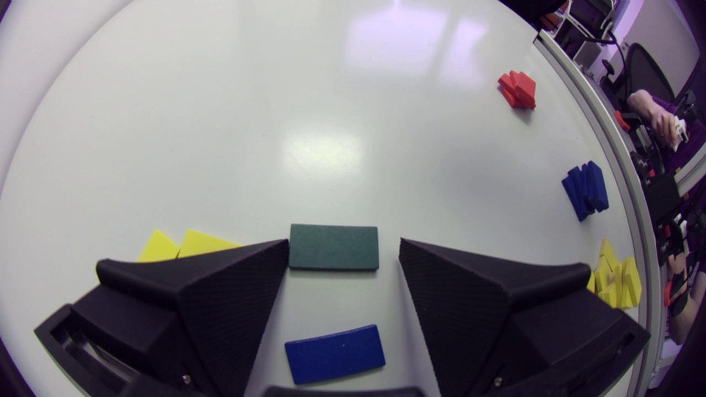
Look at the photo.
Tell me the width of the dark green brick seen at <333, 254> in the real world. Answer in a sentence. I'd say 2.2 cm.
The dark green brick seen at <333, 254> — how long is it? Tell me briefly. 4.2 cm or so.
Tell me the distance from the camera to the blue brick seen at <333, 353>. Tell me briefly. 9.0 cm or so.
